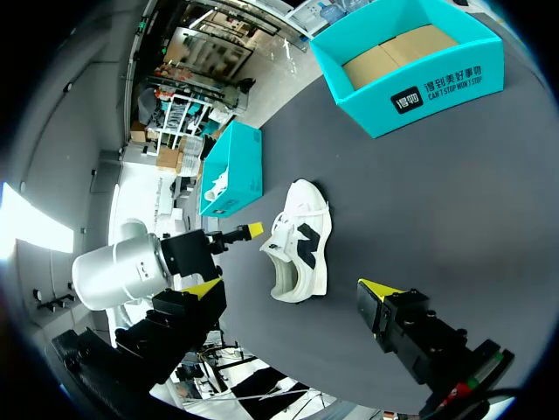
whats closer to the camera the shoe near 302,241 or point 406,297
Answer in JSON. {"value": "point 406,297"}
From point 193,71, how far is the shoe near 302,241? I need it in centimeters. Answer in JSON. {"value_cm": 376.1}
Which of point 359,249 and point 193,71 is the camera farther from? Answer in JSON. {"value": "point 193,71"}
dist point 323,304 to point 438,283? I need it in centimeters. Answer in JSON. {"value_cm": 26.9}
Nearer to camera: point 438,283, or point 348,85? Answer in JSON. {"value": "point 438,283"}
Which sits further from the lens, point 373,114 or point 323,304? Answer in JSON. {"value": "point 323,304"}
